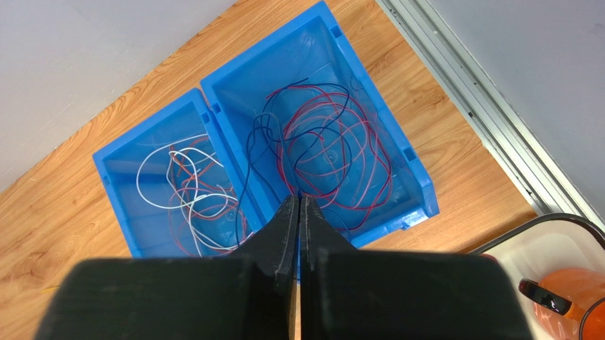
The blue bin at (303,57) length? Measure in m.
0.239 metres.
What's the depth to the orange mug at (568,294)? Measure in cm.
28.0 centimetres.
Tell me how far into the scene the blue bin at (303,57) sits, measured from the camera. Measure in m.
0.355 metres.
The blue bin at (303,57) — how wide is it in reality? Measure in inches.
6.1 inches.
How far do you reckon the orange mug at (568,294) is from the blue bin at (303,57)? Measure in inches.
14.0 inches.
